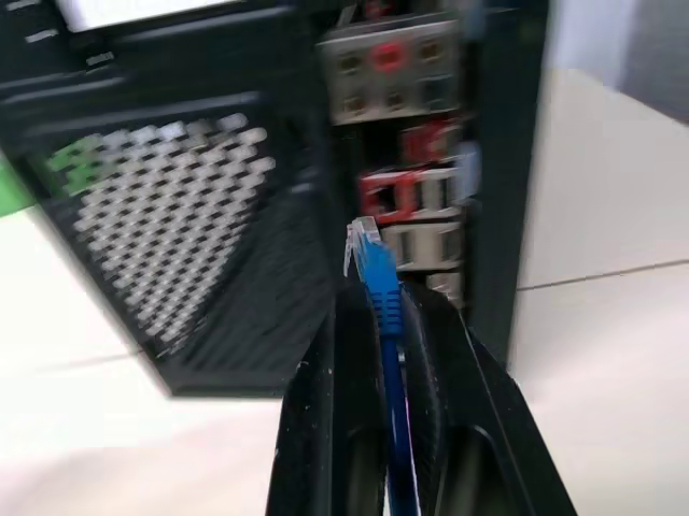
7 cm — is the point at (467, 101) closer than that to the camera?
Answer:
nope
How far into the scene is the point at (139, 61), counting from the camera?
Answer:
12.5 cm
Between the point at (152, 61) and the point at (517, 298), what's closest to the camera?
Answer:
the point at (152, 61)
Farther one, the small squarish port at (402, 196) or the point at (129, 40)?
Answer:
the small squarish port at (402, 196)
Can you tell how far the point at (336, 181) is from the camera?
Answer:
14.7 cm
